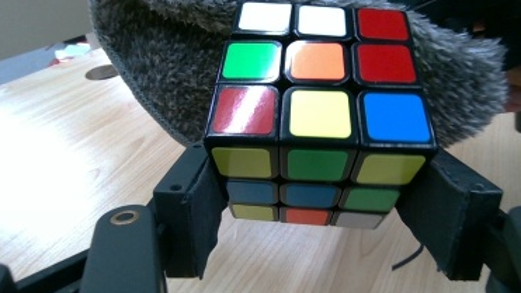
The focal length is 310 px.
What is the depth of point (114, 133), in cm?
29.8
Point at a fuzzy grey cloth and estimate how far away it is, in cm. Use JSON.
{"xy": [160, 24], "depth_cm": 12.8}
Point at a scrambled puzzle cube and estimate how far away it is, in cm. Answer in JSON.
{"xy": [322, 142], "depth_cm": 7.7}
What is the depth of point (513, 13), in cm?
12.7
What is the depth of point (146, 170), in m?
0.257
